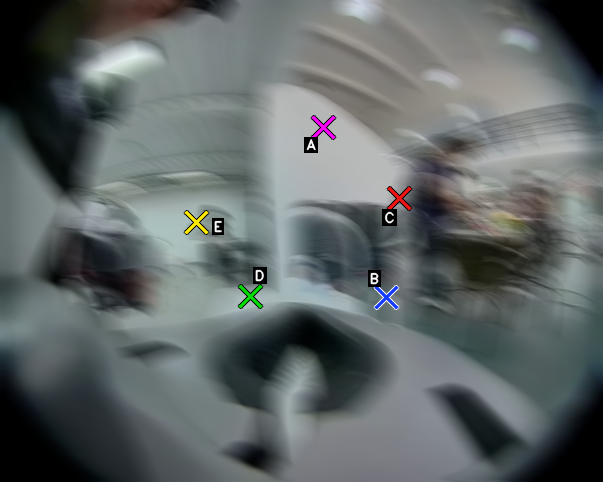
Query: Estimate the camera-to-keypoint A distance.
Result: 2.23 m
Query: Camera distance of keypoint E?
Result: 3.90 m
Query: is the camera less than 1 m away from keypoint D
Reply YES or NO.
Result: YES
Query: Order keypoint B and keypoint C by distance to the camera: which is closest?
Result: Keypoint B
